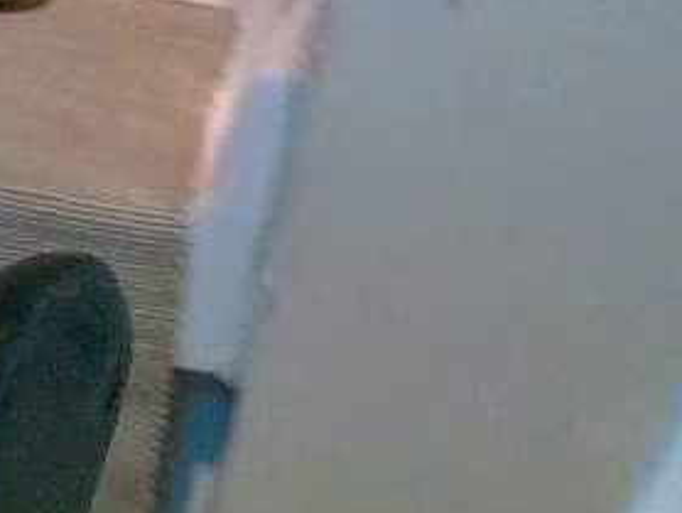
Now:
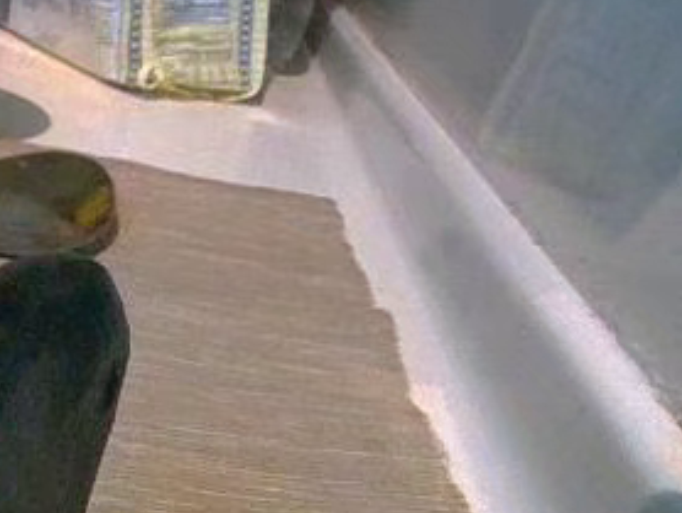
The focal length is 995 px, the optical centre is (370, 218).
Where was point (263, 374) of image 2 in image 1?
[105, 67]
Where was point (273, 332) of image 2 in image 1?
[129, 55]
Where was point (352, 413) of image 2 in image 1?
[158, 88]
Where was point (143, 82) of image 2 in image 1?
out of view
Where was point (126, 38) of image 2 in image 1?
out of view
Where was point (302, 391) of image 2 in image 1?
[129, 77]
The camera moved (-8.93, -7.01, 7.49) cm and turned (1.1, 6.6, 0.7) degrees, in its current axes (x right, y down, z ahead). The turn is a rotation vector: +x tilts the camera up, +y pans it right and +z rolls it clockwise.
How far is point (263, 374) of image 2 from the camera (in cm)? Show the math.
Match in image 1: (105, 67)
Lens distortion: small
Without the rotation = (105, 67) rotated by (-1.1, -6.6, -0.7) degrees = (-23, 85)
Parallax in y = 85 - 374 = -289 px
Pixels from centre = 85 - 218 = -133 px
Depth = (focal length * move down - pixels from centre * move ahead) / parallax = (995 * (-7.01) - (-133) * 7.49) / (-289) = (-6974.95 - (-996.17)) / (-289) = -5978.78 / (-289) = 20.7 cm
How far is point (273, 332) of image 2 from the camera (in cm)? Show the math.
Match in image 1: (129, 55)
Lens distortion: small
Without the rotation = (129, 55) rotated by (-1.1, -6.6, -0.7) degrees = (3, 73)
Parallax in x = 3 - 273 = -270 px
Pixels from centre = 3 - 370 = -367 px
Depth = (focal length * move right - pixels from centre * move ahead) / parallax = (995 * (-8.93) - (-367) * 7.49) / (-270) = (-8885.35 - (-2748.83)) / (-270) = -6136.52 / (-270) = 22.7 cm
